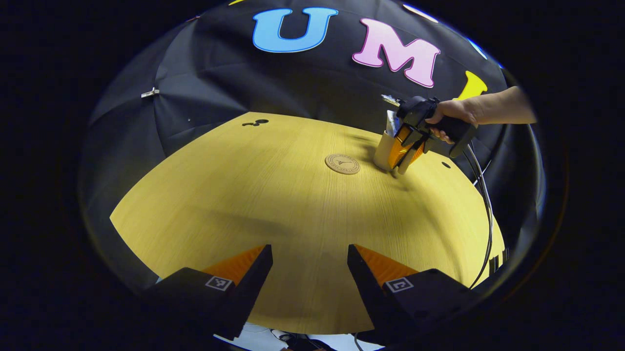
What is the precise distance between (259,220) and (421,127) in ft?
1.194

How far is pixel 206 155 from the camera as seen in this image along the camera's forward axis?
31.9cm

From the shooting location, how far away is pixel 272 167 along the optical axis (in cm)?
32.7

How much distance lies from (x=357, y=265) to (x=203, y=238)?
0.662 feet

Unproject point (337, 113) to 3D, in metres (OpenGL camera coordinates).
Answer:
(0.110, 0.319, -0.602)

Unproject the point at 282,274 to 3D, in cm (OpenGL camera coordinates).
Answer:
(-3.6, -13.1, -15.6)

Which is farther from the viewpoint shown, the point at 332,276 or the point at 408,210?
the point at 408,210

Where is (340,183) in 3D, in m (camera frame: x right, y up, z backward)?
(0.059, -0.008, -0.320)

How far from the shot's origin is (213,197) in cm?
23.0

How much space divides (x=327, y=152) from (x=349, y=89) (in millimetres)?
341

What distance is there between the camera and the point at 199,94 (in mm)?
459

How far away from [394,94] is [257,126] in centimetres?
55.4

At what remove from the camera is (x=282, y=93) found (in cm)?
55.0

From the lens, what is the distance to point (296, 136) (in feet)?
1.559

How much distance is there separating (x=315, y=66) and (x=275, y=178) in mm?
505

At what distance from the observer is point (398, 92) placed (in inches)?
18.18

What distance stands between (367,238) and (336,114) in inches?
22.50

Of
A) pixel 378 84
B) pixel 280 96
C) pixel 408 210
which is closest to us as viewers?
pixel 408 210

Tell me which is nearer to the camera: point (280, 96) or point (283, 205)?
point (283, 205)

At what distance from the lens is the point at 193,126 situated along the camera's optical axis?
0.529 meters

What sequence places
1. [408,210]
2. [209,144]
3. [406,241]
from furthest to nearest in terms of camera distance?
[209,144] > [408,210] > [406,241]

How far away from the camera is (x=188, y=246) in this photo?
0.490ft

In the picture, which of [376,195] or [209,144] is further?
[209,144]
